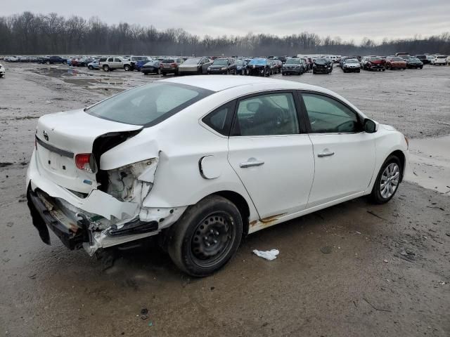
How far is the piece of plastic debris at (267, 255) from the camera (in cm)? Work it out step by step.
Edges: (252, 252), (279, 251)
Physical size ≈ 27.5 cm
Size in pixels = √((279 − 252)² + (252 − 251)²) = 27 px
Focal length ≈ 370 px
Depth = focal length × physical size / size in pixels = 370 × 27.5 / 27 = 376.9 cm
